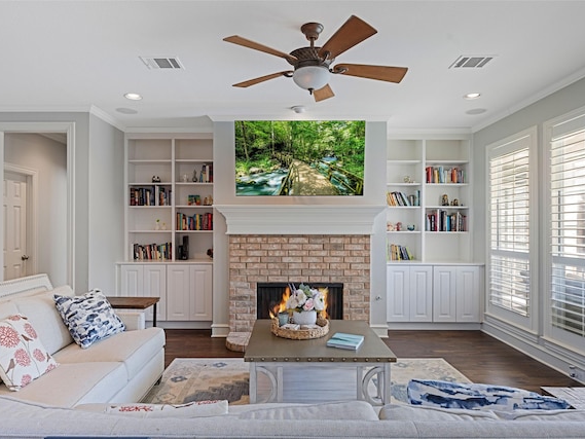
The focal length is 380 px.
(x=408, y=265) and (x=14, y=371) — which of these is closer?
(x=14, y=371)

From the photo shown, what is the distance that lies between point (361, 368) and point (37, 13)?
3043mm

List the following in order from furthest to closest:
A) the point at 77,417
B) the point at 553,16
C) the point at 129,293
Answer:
1. the point at 129,293
2. the point at 553,16
3. the point at 77,417

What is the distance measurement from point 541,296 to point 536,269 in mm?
267

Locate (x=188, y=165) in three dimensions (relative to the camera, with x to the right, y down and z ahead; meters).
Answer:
(-1.49, -0.78, 5.36)

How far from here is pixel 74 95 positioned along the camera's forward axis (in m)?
3.76

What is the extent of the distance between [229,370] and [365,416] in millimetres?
2628

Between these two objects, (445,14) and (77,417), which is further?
(445,14)

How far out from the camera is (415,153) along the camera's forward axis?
17.8ft

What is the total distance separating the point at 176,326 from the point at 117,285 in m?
0.93

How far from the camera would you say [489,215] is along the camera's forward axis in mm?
4833

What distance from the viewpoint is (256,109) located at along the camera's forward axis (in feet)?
14.1

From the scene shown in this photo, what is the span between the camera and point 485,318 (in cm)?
488

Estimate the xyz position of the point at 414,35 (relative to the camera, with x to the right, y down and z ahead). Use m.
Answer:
(0.83, -1.25, 2.59)

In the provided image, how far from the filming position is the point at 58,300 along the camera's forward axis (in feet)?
9.01

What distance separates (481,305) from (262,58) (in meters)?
4.11

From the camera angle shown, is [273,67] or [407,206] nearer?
[273,67]

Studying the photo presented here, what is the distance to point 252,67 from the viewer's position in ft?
10.1

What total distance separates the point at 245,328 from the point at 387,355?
2323 millimetres

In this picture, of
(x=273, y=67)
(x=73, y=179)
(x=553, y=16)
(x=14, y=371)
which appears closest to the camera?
(x=14, y=371)

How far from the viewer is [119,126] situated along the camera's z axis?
16.1 feet

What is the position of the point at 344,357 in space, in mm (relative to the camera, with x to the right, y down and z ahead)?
(337, 889, 2447)

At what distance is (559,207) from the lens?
3593mm
